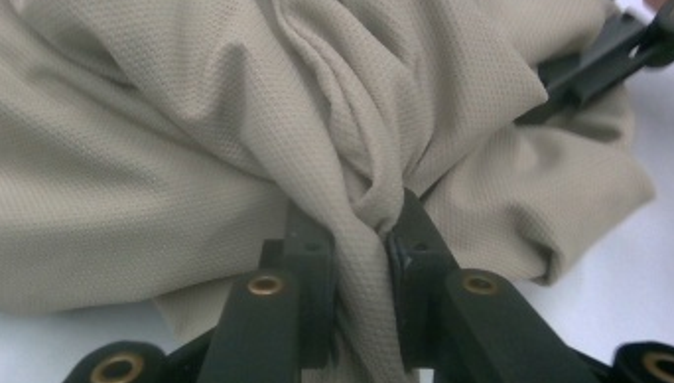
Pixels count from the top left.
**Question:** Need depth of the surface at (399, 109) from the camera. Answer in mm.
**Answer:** About 92 mm from the camera.

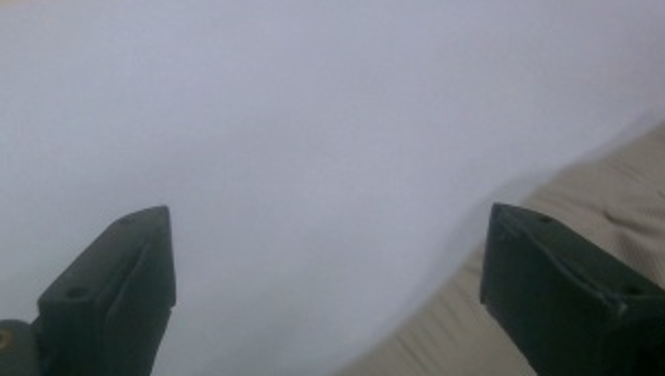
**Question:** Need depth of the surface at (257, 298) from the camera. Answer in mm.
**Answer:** About 159 mm from the camera.

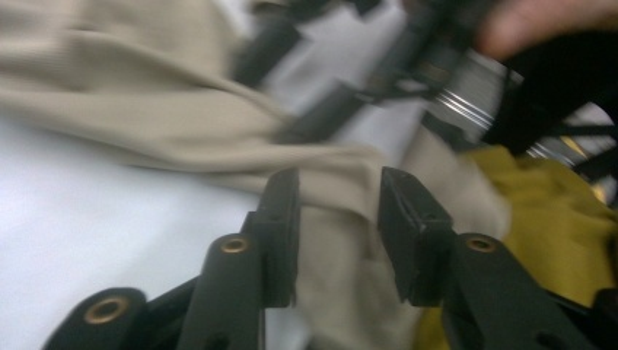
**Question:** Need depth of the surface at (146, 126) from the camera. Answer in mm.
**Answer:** About 129 mm from the camera.

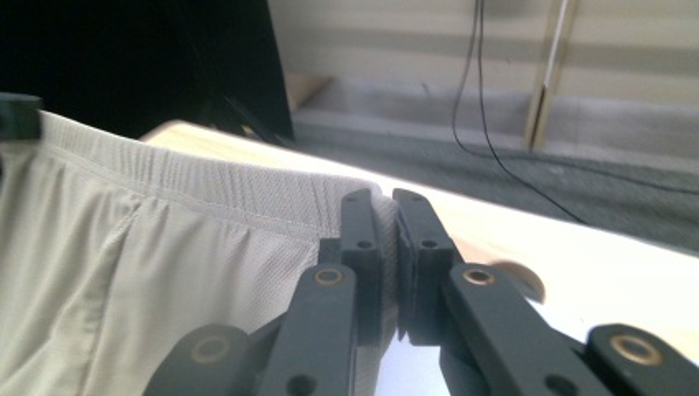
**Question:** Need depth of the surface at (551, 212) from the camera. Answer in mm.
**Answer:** About 1186 mm from the camera.

